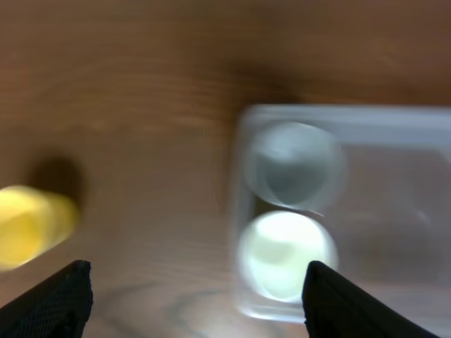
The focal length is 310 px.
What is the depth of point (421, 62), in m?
0.361
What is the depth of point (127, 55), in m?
0.381
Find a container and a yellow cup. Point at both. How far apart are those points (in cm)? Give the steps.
Container: pixel (404, 220), depth ≈ 34.9 cm
Yellow cup: pixel (20, 221), depth ≈ 31.2 cm
Difference in the image plane ≈ 42.0 cm
Depth difference = 34.9 - 31.2 = 3.7 cm
Distance = √(difference in the image plane² + depth difference²) = √(42.0² + 3.7²) = 42.2 cm
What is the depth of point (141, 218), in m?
0.366
